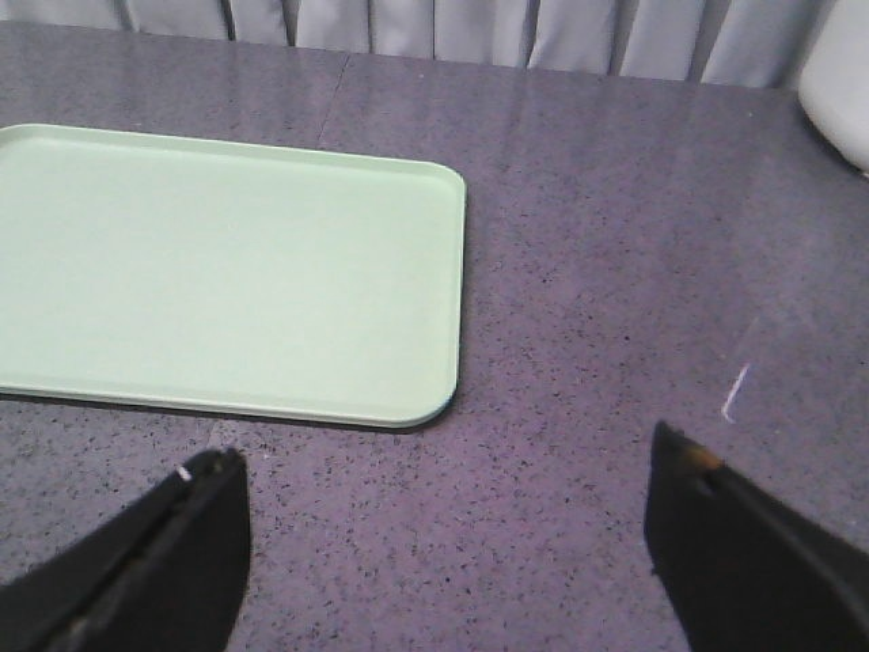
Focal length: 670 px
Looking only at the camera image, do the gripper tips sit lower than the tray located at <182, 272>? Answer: Yes.
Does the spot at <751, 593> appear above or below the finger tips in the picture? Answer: Below.
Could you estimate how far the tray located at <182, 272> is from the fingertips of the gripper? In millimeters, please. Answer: About 361 mm.
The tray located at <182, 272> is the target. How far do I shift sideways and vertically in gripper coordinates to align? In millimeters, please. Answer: Left 166 mm; down 59 mm.
